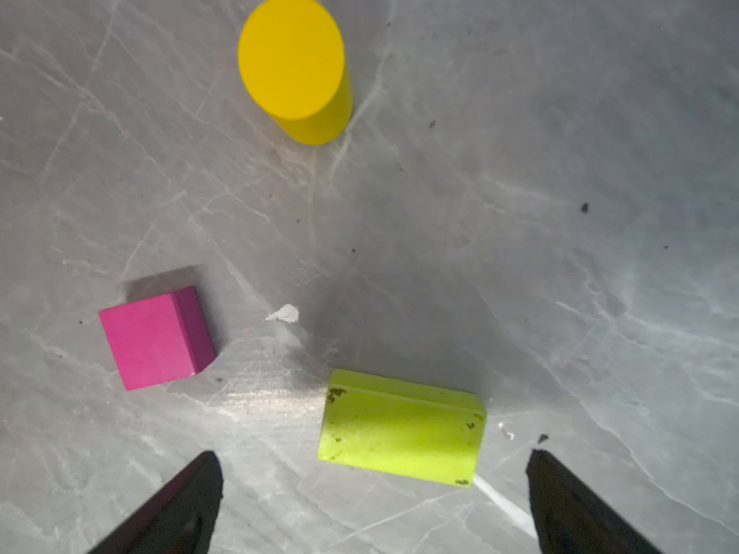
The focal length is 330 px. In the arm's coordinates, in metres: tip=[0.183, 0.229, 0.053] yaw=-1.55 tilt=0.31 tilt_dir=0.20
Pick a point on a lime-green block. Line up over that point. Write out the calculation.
Lime-green block: pixel (408, 429)
Going straight down, the gripper lands at: (374, 414)
Offset right in the image ≈ 0.012 m
Offset up in the image ≈ -0.005 m
Image right, in the arm's axes = (cos(yaw), sin(yaw)) = (cos(-1.55), sin(-1.55)) = (0.021, -1.000)
Image up, in the arm's axes = (-sin(yaw), cos(yaw)) = (1.000, 0.021)
Move = offset right · image right + offset up · image up = 0.012 · (0.021, -1.000) + (-0.005) · (1.000, 0.021) = (-0.005, -0.012) m
New position = tip + move = (0.183, 0.229) + (-0.005, -0.012) = (0.178, 0.217) m
Length of the move = √((-0.005)² + (-0.012)²) = 0.013 m
Lined up already (within 0.02 m)? 0.013 < 0.02, so yes
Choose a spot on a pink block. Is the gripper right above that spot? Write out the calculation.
Pink block: pixel (156, 330)
Going straight down, the gripper lands at: (374, 414)
Offset right in the image ≈ -0.079 m
Offset up in the image ≈ 0.030 m
Image right, in the arm's axes = (cos(yaw), sin(yaw)) = (cos(-1.55), sin(-1.55)) = (0.021, -1.000)
Image up, in the arm's axes = (-sin(yaw), cos(yaw)) = (1.000, 0.021)
Move = offset right · image right + offset up · image up = -0.079 · (0.021, -1.000) + 0.030 · (1.000, 0.021) = (0.028, 0.080) m
New position = tip + move = (0.183, 0.229) + (0.028, 0.080) = (0.211, 0.309) m
Length of the move = √(0.028² + 0.080²) = 0.085 m
Lined up (within 0.02 m)? 0.085 ≥ 0.02, so no
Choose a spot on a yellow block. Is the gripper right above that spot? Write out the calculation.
Yellow block: pixel (292, 51)
Going straight down, the gripper lands at: (374, 414)
Offset right in the image ≈ -0.023 m
Offset up in the image ≈ 0.108 m
Image right, in the arm's axes = (cos(yaw), sin(yaw)) = (cos(-1.55), sin(-1.55)) = (0.021, -1.000)
Image up, in the arm's axes = (-sin(yaw), cos(yaw)) = (1.000, 0.021)
Move = offset right · image right + offset up · image up = -0.023 · (0.021, -1.000) + 0.108 · (1.000, 0.021) = (0.108, 0.025) m
New position = tip + move = (0.183, 0.229) + (0.108, 0.025) = (0.291, 0.254) m
Length of the move = √(0.108² + 0.025²) = 0.111 m
Lined up (within 0.02 m)? 0.111 ≥ 0.02, so no
